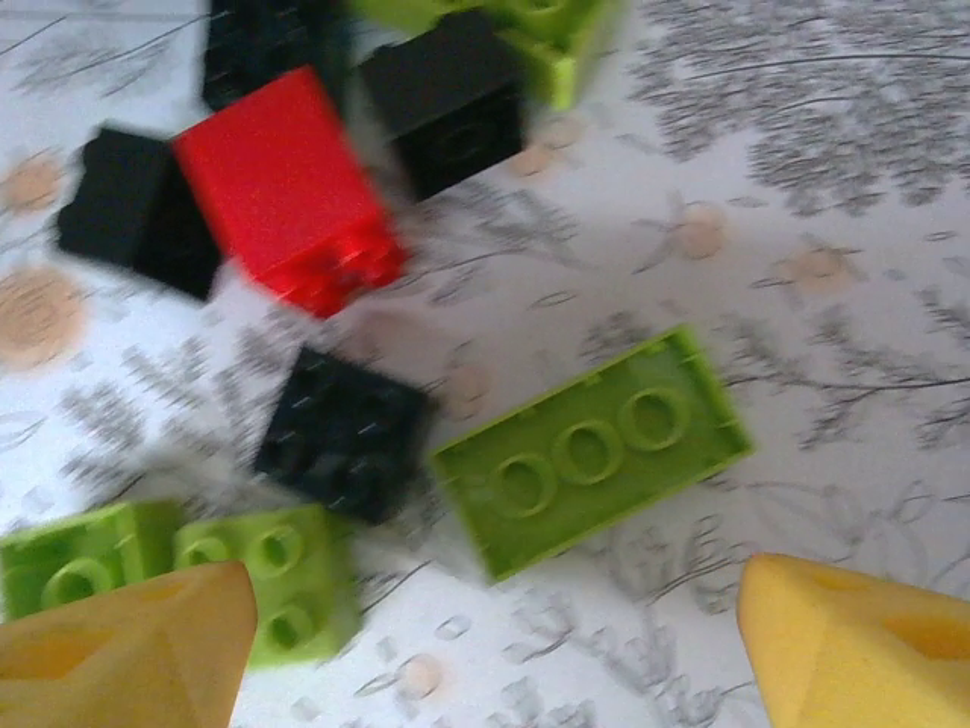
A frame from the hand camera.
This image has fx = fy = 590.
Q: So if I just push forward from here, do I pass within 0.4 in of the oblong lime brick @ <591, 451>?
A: no
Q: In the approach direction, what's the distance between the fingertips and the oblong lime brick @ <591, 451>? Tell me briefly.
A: 1.5 in forward.
